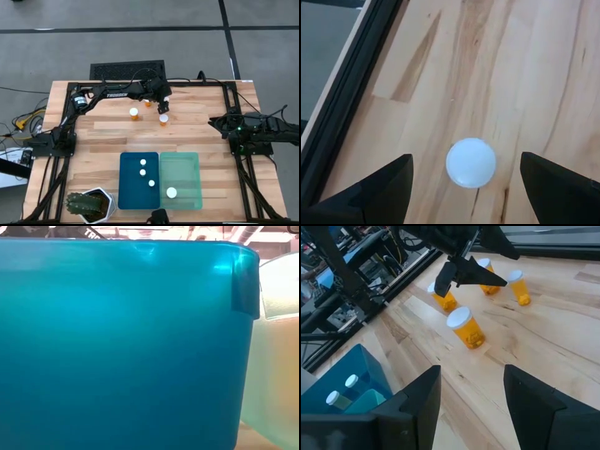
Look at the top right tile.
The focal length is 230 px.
How far away from the viewer does the white cap at (471, 163) sit (inches)?
Answer: about 4.4 inches
Determine the physical width of the white cap at (471, 163). Use inches.
Answer: about 1.0 inches
